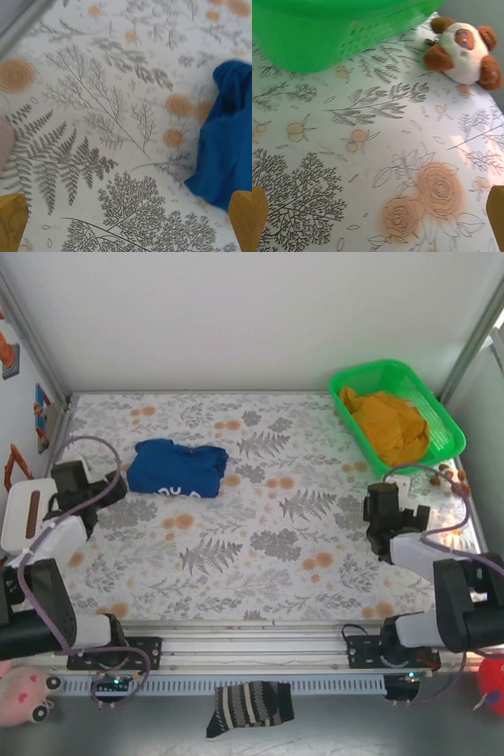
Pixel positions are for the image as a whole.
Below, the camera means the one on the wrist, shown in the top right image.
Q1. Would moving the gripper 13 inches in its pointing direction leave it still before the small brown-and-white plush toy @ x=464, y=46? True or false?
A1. false

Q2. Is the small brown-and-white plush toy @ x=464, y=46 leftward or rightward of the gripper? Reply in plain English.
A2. Measured against the claw, the small brown-and-white plush toy @ x=464, y=46 lies right.

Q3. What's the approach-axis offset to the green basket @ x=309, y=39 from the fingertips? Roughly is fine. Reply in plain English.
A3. Counting only the direction the gripper points, the green basket @ x=309, y=39 is ahead of the jaw tips by 0.07 meters.

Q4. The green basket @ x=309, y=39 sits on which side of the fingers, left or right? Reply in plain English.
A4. To grasp the green basket @ x=309, y=39, the jaws have to slide left.

